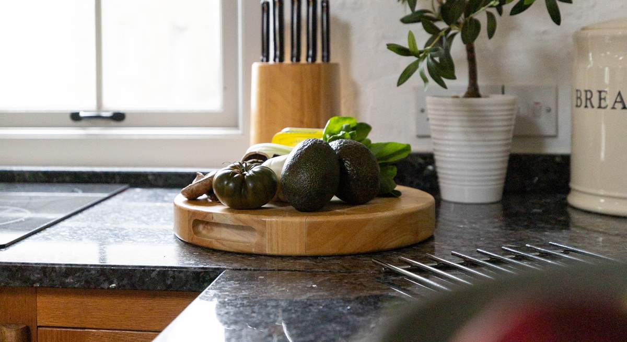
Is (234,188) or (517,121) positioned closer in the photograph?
(234,188)

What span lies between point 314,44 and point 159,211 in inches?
18.5

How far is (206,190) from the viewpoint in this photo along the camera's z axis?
115 centimetres

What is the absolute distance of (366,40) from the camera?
62.2 inches

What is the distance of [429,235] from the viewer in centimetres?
111

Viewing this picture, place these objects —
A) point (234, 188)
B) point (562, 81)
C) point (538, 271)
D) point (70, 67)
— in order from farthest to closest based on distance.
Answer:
point (70, 67)
point (562, 81)
point (234, 188)
point (538, 271)

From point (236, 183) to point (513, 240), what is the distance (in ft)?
1.45

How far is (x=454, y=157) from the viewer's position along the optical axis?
55.1 inches

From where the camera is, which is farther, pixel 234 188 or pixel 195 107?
pixel 195 107

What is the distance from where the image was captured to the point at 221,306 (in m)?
0.78

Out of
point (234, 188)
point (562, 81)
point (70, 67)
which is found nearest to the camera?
point (234, 188)

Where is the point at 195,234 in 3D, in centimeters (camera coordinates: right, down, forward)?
(-18, 10, 109)

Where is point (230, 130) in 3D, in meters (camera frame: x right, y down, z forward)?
(-0.20, -0.10, 1.72)

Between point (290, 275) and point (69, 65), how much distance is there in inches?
45.0

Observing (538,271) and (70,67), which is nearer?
(538,271)

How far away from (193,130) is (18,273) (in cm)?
80

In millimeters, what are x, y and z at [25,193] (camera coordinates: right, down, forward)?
(-621, 48, 1525)

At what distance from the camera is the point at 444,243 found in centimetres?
109

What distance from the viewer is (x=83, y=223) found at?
1.25 metres

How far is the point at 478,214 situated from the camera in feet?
4.33

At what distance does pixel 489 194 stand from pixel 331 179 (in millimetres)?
503

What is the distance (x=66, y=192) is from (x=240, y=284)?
2.65 feet

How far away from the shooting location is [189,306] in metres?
0.78
